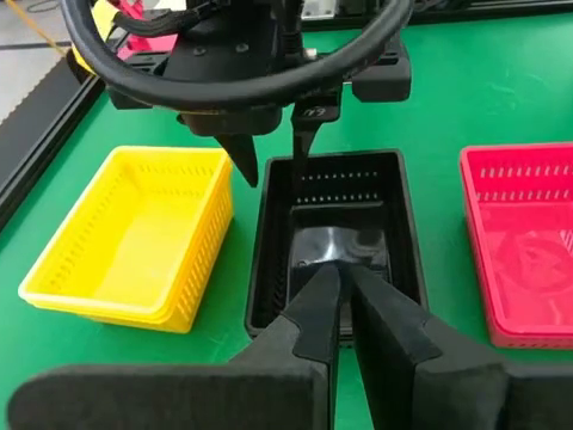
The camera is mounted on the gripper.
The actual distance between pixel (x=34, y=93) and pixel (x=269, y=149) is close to 2320 mm.
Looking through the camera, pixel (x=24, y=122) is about 2033 mm away.
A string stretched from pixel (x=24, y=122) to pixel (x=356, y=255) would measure 2265 mm.
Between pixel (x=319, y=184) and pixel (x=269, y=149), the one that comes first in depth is pixel (x=319, y=184).
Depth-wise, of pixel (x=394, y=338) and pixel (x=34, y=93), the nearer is pixel (x=394, y=338).
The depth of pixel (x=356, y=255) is 318 mm.
